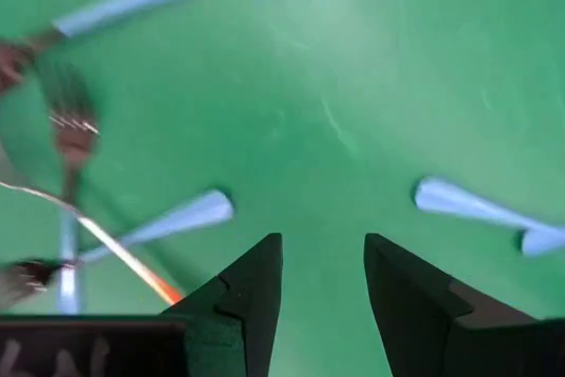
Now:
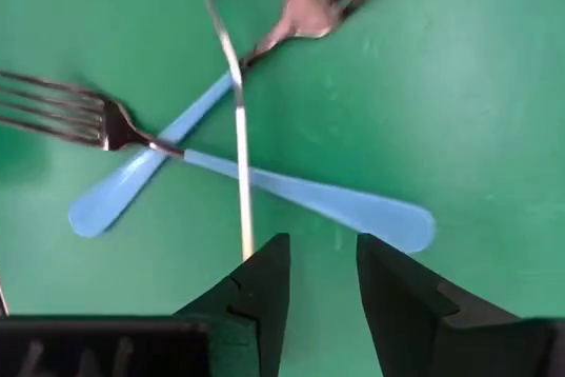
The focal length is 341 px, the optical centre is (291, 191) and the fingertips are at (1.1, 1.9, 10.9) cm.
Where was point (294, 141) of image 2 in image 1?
[128, 209]
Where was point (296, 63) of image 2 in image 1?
[96, 174]
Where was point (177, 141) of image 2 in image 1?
[73, 256]
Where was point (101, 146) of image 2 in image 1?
[36, 294]
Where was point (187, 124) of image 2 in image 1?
[69, 246]
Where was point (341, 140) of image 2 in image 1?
[148, 187]
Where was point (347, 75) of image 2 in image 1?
[125, 157]
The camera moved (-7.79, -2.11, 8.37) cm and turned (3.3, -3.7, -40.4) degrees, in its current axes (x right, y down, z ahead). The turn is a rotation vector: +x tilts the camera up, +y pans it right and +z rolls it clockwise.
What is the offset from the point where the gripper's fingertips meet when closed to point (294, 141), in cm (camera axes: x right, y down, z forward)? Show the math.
Same point in image 1: (128, 209)
Lens distortion: small
Without the rotation = (128, 209) rotated by (-3.3, 3.7, 40.4) degrees = (173, 127)
Parallax in x = 173 - 294 = -121 px
Pixels from centre = 173 - 291 = -118 px
Depth = (focal length * move right - pixels from centre * move ahead) / parallax = (341 * (-7.79) - (-118) * 8.37) / (-121) = (-2656.39 - (-987.66)) / (-121) = -1668.73 / (-121) = 13.8 cm
Right of the camera = (x - centre x) * depth / focal length = (294 - 291) * 13.8 / 341 = 0.1 cm
Down from the camera = (y - centre y) * depth / focal length = (141 - 191) * 13.8 / 341 = -2.0 cm
Offset = (right, down, depth) - fingertips = (0.1, -2.0, 13.8) - (1.1, 1.9, 10.9) = (-1.0, -3.9, 2.9) cm
Between the fingers? no
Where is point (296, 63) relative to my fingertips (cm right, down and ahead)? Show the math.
Same point in image 1: (96, 174)
Lens distortion: small
Without the rotation = (96, 174) rotated by (-3.3, 3.7, 40.4) degrees = (173, 82)
Parallax in x = 173 - 296 = -123 px
Pixels from centre = 173 - 291 = -118 px
Depth = (focal length * move right - pixels from centre * move ahead) / parallax = (341 * (-7.79) - (-118) * 8.37) / (-123) = (-2656.39 - (-987.66)) / (-123) = -1668.73 / (-123) = 13.6 cm
Right of the camera = (x - centre x) * depth / focal length = (296 - 291) * 13.6 / 341 = 0.2 cm
Down from the camera = (y - centre y) * depth / focal length = (63 - 191) * 13.6 / 341 = -5.1 cm
Offset = (right, down, depth) - fingertips = (0.2, -5.1, 13.6) - (1.1, 1.9, 10.9) = (-0.9, -7.0, 2.7) cm
Between the fingers? no
